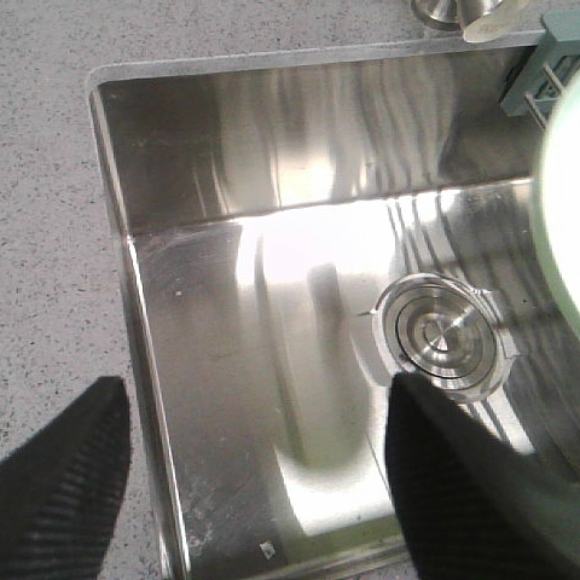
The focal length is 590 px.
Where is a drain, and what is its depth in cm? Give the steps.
Pixel: (436, 325)
Endpoints: (377, 307), (511, 361)
Apparent size = sqrt((511 - 377)**2 + (361 - 307)**2) = 144 px
True size ~ 13.8 cm
Distance from the camera = focal length * true size / apparent size = 590 * 13.8 / 144 = 56.5 cm
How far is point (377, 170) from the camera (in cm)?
60.8
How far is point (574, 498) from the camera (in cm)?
7.5
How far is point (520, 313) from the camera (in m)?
0.609
